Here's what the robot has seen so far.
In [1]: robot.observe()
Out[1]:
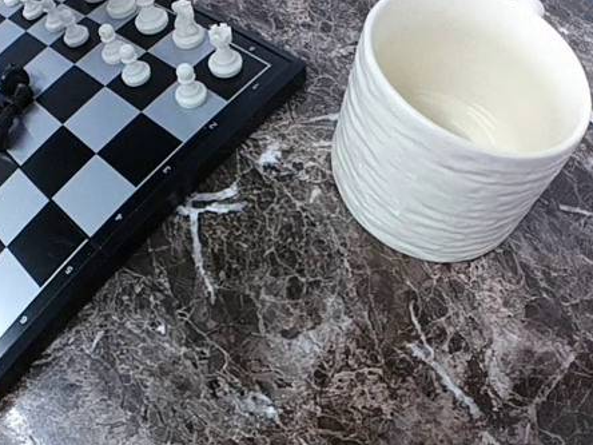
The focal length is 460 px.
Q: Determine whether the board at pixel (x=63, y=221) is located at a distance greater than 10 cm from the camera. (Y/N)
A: Y.
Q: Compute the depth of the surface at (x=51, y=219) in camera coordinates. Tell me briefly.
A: I'd estimate 19.6 cm.
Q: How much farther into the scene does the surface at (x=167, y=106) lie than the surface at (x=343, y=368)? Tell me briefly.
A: That's about 3.4 cm.
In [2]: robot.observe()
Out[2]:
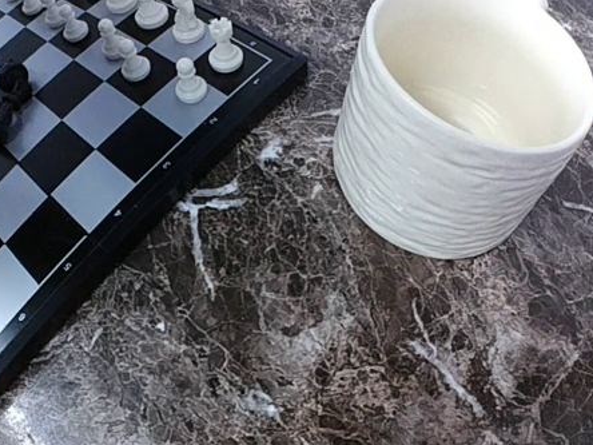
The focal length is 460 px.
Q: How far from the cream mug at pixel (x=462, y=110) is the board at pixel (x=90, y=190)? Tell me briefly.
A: It comes to 18.0 cm.
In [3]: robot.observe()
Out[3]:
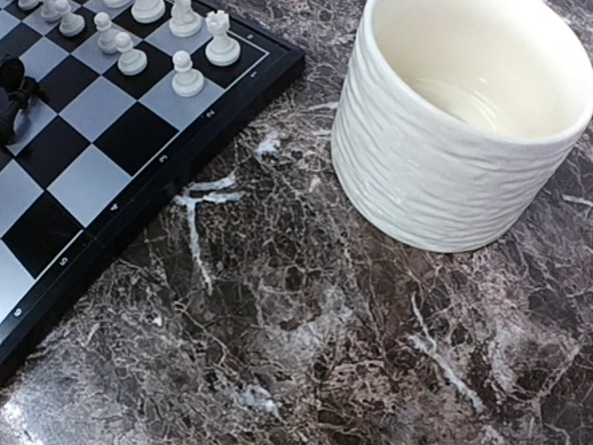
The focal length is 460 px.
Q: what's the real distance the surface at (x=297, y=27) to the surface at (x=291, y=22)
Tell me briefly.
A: Roughly 0.6 cm.
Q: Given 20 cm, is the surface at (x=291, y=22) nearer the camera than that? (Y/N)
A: N.
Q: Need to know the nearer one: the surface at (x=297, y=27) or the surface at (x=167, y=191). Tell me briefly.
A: the surface at (x=167, y=191)
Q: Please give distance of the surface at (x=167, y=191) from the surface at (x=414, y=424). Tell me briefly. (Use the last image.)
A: That's roughly 15.0 cm.
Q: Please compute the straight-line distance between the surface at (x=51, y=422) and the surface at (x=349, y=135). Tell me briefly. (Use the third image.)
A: About 17.9 cm.
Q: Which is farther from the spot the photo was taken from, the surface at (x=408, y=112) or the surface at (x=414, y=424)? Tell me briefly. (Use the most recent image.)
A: I'd go with the surface at (x=414, y=424).
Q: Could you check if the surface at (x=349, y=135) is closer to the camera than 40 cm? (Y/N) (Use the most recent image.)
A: Y.
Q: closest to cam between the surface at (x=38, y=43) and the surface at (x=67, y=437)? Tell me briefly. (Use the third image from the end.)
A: Going with the surface at (x=67, y=437).
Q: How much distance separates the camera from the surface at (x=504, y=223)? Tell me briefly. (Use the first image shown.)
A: Roughly 17.9 cm.
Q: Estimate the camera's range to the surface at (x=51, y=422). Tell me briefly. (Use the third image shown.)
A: It's about 16.9 cm away.
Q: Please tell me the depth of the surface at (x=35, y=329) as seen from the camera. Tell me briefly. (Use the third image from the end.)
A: That's 17.6 cm.
